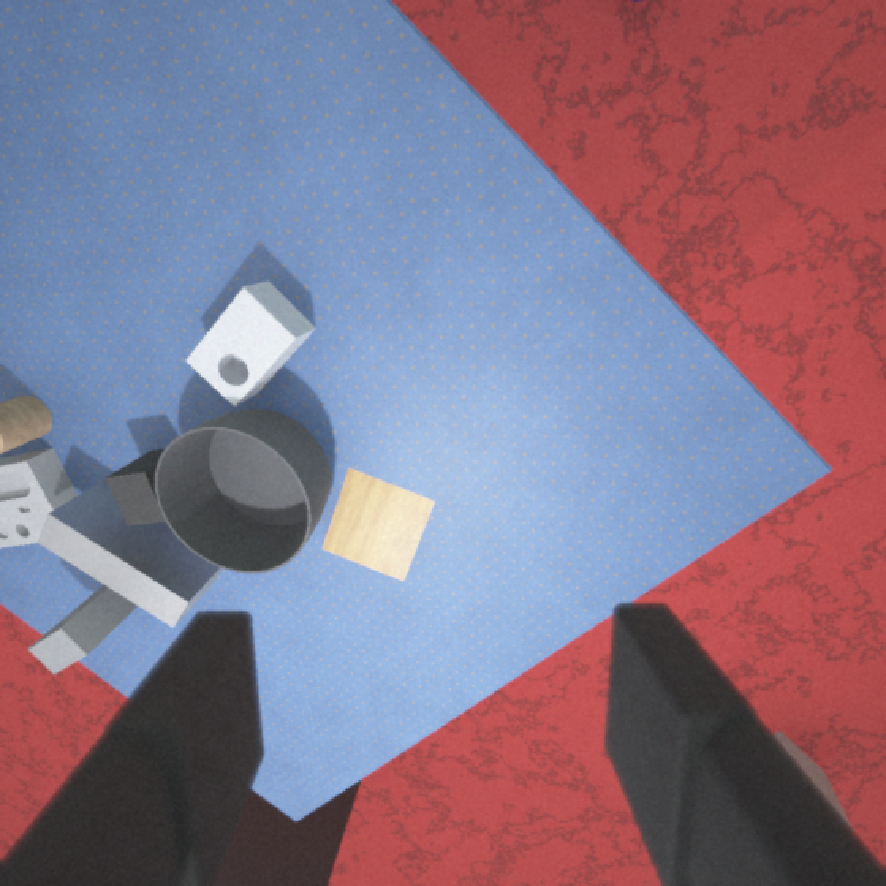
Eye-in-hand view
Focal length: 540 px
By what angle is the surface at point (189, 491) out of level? 83°.
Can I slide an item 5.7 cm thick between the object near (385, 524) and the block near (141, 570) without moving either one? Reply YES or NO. YES.
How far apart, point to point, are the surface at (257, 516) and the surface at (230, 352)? 15.0 cm.
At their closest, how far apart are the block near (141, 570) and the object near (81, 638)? 3.7 cm.
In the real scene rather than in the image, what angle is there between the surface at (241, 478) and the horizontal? 0°.
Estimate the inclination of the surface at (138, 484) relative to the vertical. 90°.
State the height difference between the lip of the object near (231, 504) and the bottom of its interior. 5.5 cm.
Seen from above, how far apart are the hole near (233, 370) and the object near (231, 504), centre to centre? 9.0 cm.
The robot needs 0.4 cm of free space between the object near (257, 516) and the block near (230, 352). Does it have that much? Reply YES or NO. YES.
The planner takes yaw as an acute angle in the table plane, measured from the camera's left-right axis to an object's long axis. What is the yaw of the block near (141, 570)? 34°.
